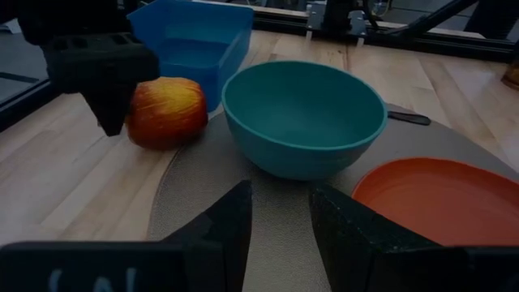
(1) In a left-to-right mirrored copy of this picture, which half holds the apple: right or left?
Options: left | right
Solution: right
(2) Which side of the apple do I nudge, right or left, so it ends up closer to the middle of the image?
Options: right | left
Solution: left
